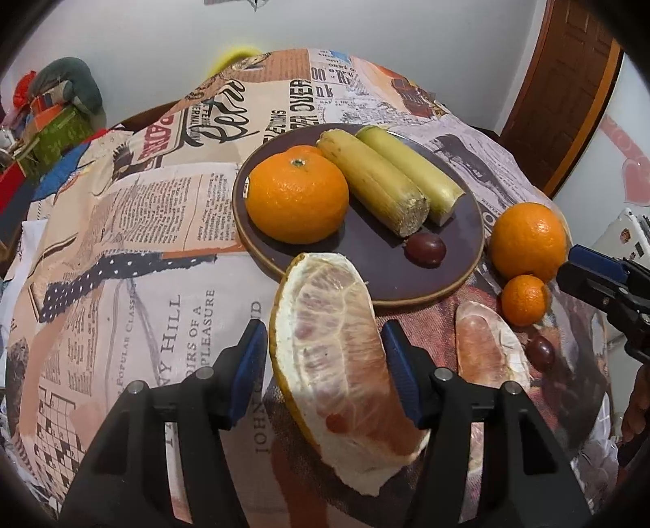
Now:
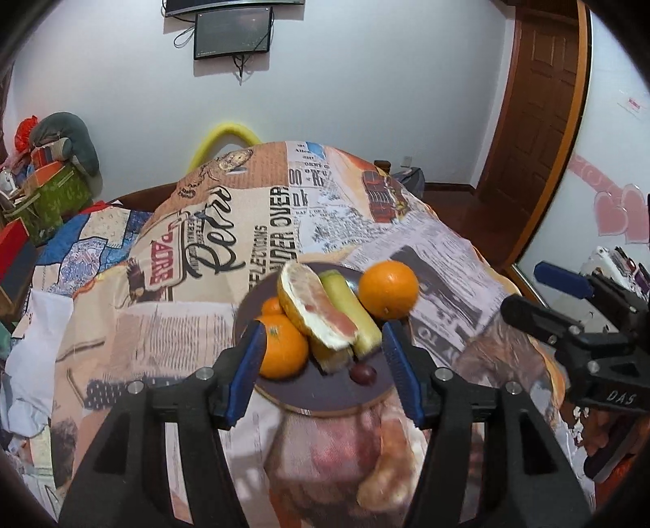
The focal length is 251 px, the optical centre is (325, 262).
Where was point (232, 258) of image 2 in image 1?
[243, 132]
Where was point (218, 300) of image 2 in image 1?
[219, 160]
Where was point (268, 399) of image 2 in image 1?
[279, 277]
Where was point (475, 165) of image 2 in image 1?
[500, 113]
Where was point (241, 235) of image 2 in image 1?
[255, 117]
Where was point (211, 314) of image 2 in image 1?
[208, 173]
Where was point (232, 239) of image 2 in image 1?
[245, 120]
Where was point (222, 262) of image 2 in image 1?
[229, 135]
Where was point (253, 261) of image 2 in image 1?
[268, 129]
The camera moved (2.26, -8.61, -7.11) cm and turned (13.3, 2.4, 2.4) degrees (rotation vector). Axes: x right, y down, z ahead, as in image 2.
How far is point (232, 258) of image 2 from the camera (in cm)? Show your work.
In image 1: (243, 132)
Lens distortion: too large to triangulate
Estimated depth ≈ 36.5 cm
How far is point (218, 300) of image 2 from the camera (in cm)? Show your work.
In image 1: (219, 160)
Lens distortion: too large to triangulate
Estimated depth ≈ 27.9 cm
